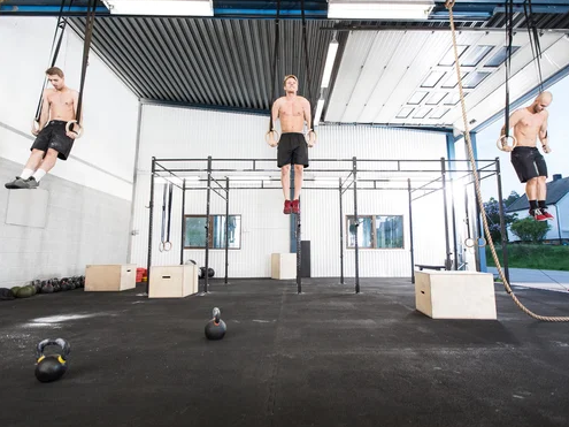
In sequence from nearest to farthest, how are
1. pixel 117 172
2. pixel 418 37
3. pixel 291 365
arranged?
pixel 291 365, pixel 418 37, pixel 117 172

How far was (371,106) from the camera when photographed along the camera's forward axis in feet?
26.6

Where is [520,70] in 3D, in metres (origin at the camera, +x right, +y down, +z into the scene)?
(5.30, -3.19, 6.21)

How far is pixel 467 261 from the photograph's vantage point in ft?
28.9

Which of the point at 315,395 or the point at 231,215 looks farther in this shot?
the point at 231,215

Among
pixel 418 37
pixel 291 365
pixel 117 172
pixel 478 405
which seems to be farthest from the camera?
pixel 117 172

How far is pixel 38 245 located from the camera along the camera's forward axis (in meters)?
6.01

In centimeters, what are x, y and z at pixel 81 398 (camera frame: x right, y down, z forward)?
(-97, 89, 142)

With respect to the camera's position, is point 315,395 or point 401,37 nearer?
point 315,395

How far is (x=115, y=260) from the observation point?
328 inches

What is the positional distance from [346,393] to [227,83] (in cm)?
846

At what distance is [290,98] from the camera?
12.0 ft

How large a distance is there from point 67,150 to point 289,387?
11.4ft

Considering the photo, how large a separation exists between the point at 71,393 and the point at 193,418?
0.74 meters

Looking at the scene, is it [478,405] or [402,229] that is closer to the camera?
[478,405]

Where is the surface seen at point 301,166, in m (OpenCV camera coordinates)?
(0.24, -0.62, 3.77)

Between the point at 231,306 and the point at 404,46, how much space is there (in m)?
5.83

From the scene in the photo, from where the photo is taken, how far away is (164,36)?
6466mm

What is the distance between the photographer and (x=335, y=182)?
8.55m

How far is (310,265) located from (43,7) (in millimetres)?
7818

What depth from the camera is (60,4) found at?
3729mm

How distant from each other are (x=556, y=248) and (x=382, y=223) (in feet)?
41.2

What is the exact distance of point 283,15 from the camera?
3.72 m
